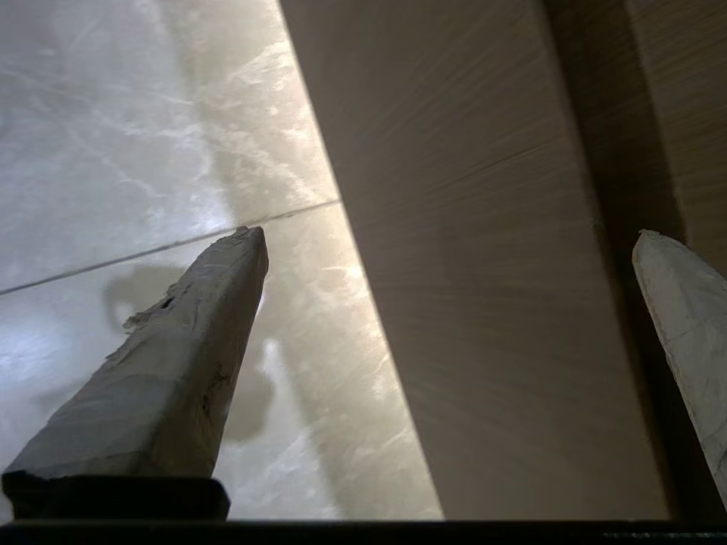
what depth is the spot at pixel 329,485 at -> Roughly 584 mm
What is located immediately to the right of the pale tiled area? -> A brown, wood-grained panel is immediately to the right of the tiled area.
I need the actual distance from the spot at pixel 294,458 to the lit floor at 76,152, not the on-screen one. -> Roughly 398 mm
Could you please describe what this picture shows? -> The picture shows two gripper fingers with worn, pale coverings in front of shiny marble-patterned tiles and a brown wood-grained surface.
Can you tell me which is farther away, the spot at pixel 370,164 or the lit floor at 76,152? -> The lit floor at 76,152
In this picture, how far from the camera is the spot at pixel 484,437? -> Roughly 292 mm
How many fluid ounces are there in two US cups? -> There are 16 US fluid ounces in two US cups.
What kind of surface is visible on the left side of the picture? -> Glossy, marble-patterned tiles
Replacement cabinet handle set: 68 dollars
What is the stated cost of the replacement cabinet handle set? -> 68 dollars
